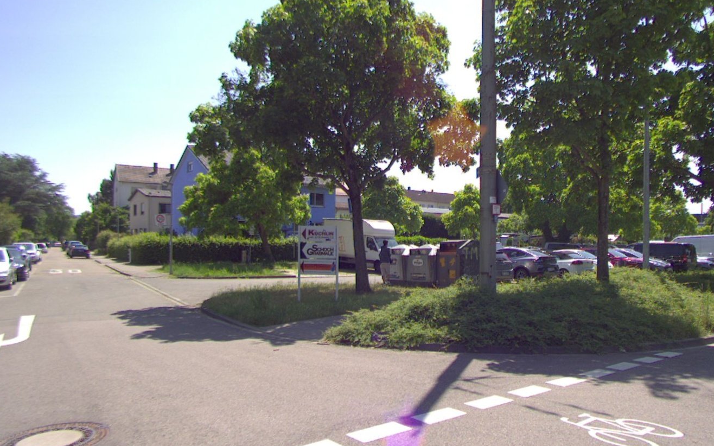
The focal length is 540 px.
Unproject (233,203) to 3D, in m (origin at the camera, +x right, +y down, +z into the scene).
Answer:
(-6.92, -1.02, 30.78)

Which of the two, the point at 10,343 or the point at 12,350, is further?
the point at 10,343

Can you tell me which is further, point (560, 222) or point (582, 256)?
point (560, 222)

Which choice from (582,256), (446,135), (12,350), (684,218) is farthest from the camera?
(684,218)

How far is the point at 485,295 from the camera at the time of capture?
9087 millimetres

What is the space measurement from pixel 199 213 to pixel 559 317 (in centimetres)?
2609

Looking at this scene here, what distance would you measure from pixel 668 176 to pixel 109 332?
20186 mm

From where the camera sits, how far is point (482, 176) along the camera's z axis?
10108 millimetres

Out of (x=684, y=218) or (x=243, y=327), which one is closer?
(x=243, y=327)

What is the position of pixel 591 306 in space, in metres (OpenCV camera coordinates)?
(3.99, 1.36, 8.90)

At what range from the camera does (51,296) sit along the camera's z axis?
16108mm

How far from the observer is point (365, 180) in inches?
669

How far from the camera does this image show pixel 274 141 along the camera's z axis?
14215 mm

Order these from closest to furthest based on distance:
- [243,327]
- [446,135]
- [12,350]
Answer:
[12,350] < [243,327] < [446,135]

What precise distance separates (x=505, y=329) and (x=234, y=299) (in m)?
8.19

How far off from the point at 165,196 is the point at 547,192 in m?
45.8

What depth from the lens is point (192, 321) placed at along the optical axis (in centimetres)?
1132

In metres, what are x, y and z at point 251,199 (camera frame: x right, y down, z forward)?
(-5.75, -1.25, 30.01)

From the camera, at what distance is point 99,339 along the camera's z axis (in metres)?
9.03

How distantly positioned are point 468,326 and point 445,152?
11422 mm

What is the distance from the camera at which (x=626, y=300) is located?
1055 centimetres

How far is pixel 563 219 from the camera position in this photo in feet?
181

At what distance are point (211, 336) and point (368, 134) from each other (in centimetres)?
1169
